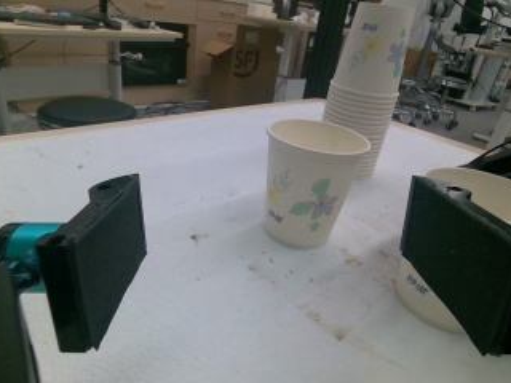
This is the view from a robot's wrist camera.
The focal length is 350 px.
[request] Measure the width of the standing cup @ column 312, row 184 from the image.
[reply] 57 mm
[request] What's the overall length of the standing cup @ column 312, row 184?
[reply] 99 mm
[request] The held cup @ column 500, row 187 — depth?
[reply] 212 mm
[request] Find the distance between the held cup @ column 500, row 187 and the standing cup @ column 312, row 184.
[reply] 115 mm
